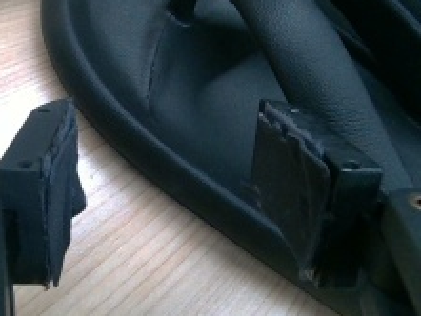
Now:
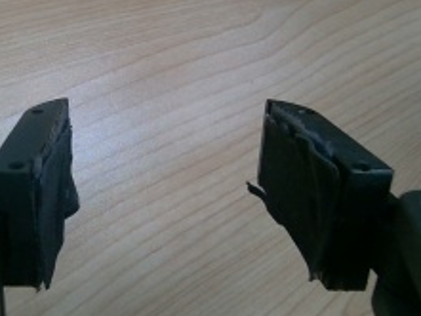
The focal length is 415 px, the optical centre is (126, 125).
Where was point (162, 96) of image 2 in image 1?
out of view
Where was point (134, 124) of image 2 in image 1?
out of view
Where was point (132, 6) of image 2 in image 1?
out of view
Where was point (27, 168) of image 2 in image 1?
on the gripper
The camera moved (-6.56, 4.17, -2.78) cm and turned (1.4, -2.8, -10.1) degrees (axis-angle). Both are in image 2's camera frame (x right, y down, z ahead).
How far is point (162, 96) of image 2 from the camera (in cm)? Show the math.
Same point in image 1: out of view, so can't triangulate
Estimated depth: about 16.8 cm
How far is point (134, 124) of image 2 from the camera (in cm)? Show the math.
Same point in image 1: out of view, so can't triangulate
Estimated depth: about 15.9 cm
